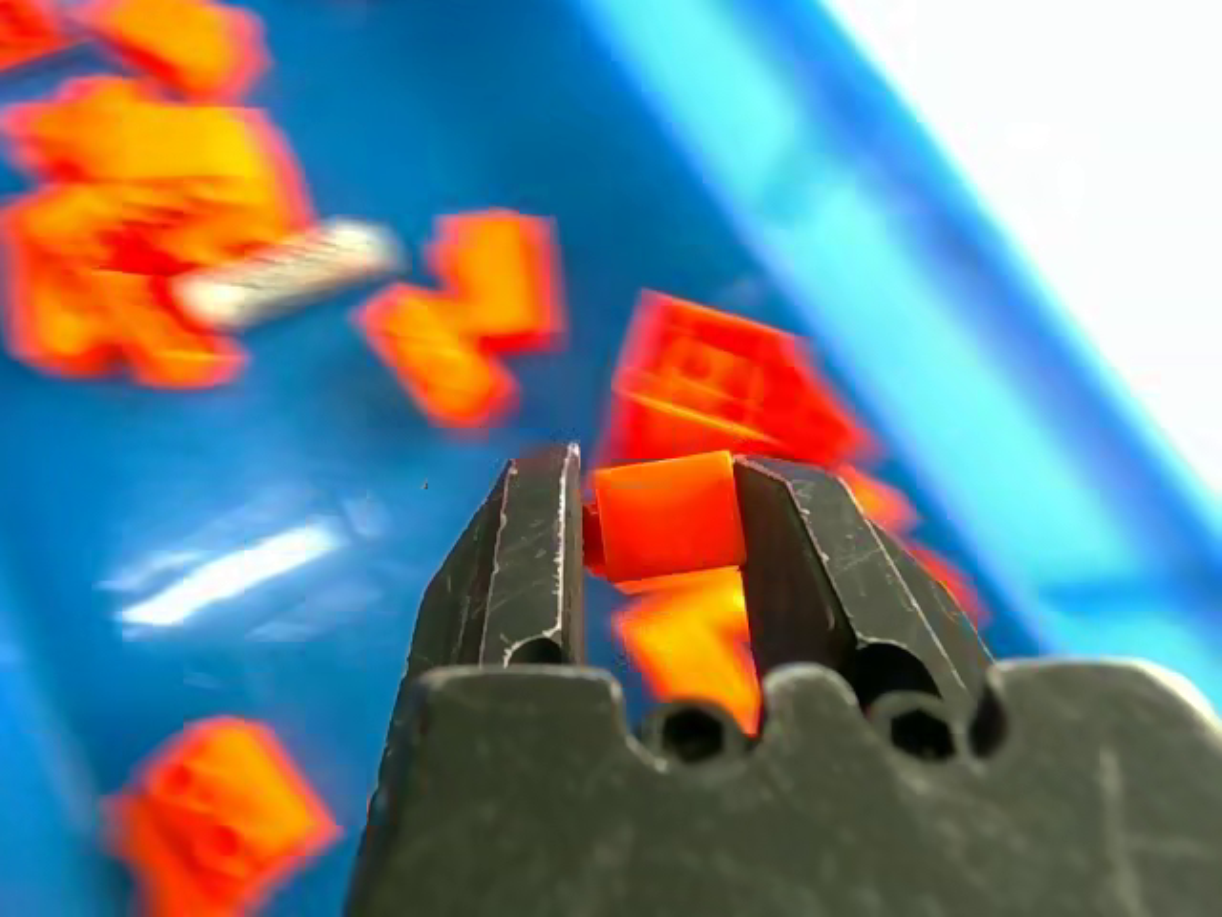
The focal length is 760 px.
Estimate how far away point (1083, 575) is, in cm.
16.0
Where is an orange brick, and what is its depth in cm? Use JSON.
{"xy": [667, 512], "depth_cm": 10.5}
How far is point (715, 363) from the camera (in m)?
0.164
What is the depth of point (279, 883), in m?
0.143
